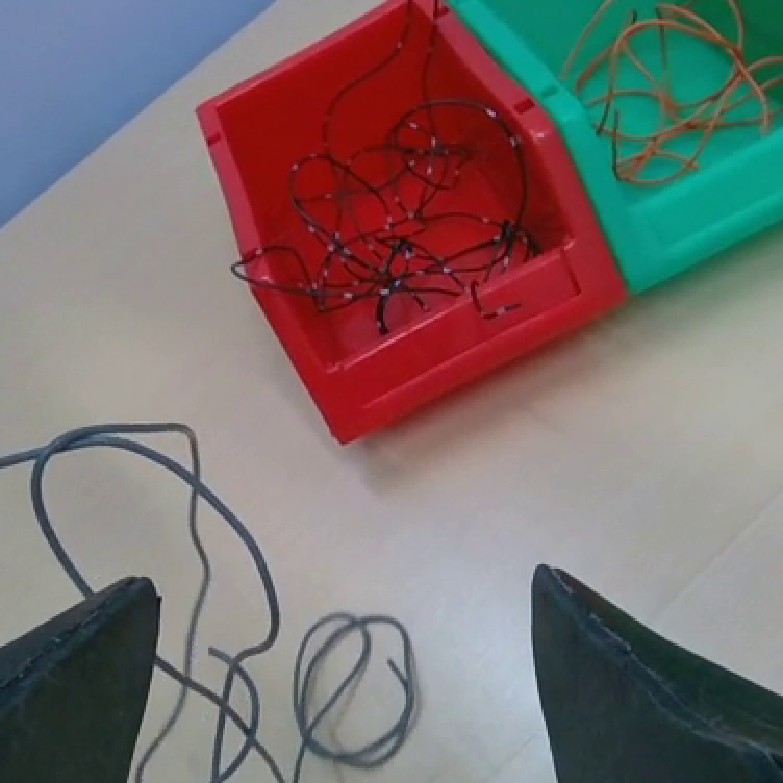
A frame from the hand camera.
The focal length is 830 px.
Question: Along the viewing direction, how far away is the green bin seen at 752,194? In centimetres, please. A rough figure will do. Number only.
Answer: 29

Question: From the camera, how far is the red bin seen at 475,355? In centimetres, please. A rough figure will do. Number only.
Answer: 30

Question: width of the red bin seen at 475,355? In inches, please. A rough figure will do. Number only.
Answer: 5

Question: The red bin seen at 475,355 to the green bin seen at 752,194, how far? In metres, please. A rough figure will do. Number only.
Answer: 0.11

